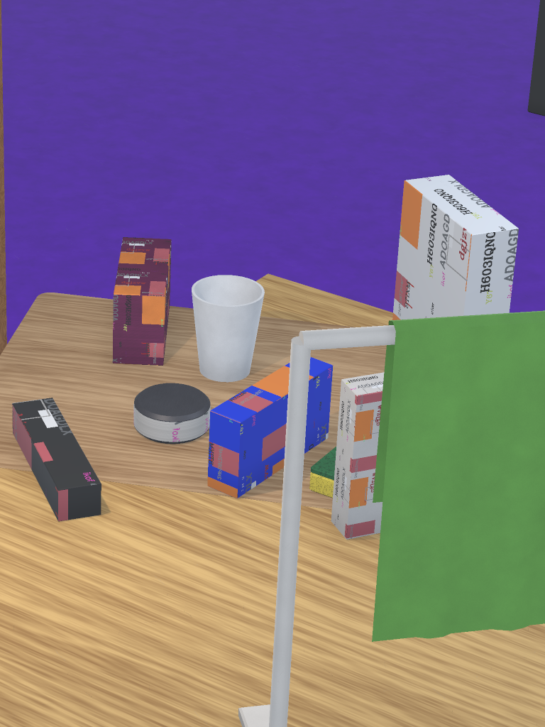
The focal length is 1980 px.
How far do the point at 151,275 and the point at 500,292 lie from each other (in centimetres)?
42.1

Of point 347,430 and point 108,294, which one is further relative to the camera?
point 108,294

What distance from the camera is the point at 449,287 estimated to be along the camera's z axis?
2242 mm

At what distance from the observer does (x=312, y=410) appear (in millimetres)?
2163

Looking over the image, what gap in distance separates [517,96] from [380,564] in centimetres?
417.9

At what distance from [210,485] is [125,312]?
0.301 metres

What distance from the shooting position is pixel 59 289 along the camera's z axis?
4374mm

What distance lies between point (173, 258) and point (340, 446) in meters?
2.580

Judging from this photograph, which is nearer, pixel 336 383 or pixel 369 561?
pixel 369 561

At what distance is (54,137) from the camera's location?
5181 mm

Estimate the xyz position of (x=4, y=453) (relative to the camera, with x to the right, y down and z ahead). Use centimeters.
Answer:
(-29.1, 9.8, 215.0)

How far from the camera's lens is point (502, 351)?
1.539 meters

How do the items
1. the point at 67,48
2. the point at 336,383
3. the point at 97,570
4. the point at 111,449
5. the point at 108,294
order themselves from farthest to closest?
the point at 67,48, the point at 108,294, the point at 336,383, the point at 111,449, the point at 97,570

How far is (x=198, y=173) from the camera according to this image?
5.007m

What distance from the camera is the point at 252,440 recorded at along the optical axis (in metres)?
2.077

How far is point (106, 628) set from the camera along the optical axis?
1872 millimetres

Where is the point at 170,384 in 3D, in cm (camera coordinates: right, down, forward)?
(-11.5, 2.4, 223.4)
